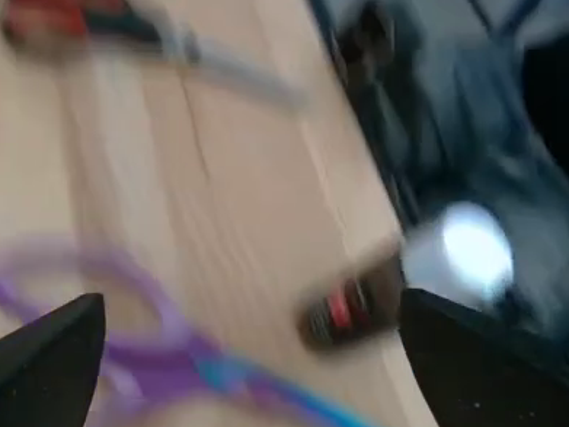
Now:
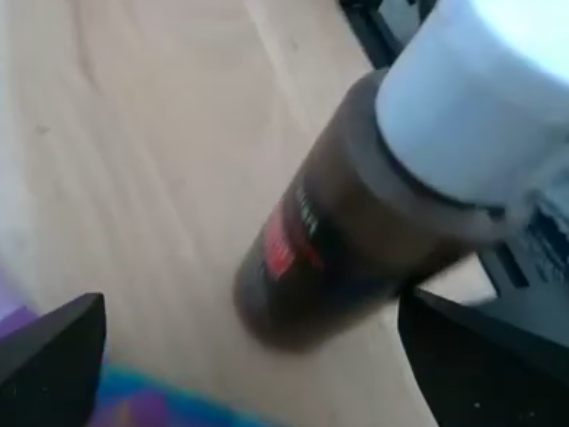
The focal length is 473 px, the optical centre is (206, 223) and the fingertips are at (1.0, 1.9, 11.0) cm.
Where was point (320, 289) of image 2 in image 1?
[359, 328]
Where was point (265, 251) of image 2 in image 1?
[328, 303]
